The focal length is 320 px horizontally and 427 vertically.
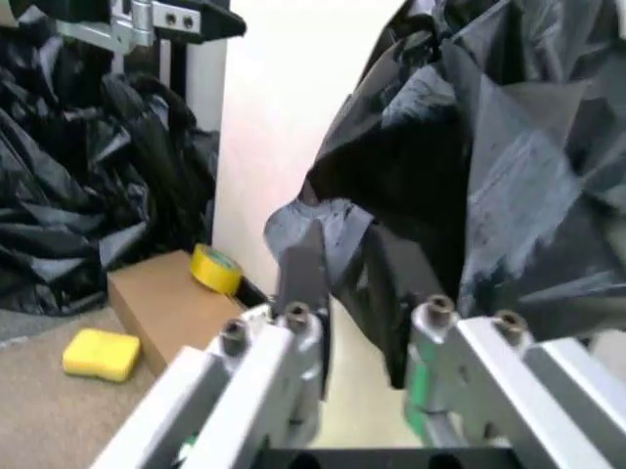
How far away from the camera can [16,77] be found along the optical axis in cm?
71.1

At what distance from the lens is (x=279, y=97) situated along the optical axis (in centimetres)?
66.6

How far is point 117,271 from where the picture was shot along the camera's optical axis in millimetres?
703

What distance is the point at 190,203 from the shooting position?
0.858m

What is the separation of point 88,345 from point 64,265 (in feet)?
0.626

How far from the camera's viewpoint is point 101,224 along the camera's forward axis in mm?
719

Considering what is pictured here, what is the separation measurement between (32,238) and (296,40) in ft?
2.085

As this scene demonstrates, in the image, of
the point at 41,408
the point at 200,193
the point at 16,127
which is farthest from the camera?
the point at 200,193

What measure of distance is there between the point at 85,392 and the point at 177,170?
1.412ft

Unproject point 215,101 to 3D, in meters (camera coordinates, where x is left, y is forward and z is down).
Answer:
(0.313, 1.049, -0.338)

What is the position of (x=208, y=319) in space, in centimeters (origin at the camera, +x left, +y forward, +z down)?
(20.7, 65.0, 12.7)

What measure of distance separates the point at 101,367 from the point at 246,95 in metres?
0.502

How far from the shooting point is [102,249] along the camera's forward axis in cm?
69.5

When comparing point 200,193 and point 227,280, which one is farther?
point 200,193

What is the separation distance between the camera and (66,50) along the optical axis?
74.7 centimetres

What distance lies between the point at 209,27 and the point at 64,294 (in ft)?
2.211

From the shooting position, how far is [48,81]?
2.392 feet

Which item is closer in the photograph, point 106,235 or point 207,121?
point 106,235

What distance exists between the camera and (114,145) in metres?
0.706

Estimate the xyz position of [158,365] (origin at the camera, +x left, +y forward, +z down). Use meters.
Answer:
(0.270, 0.563, 0.172)

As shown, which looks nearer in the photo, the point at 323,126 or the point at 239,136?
the point at 323,126

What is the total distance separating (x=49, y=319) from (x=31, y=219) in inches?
6.74

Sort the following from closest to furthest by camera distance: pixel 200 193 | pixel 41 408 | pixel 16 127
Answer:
pixel 41 408 → pixel 16 127 → pixel 200 193
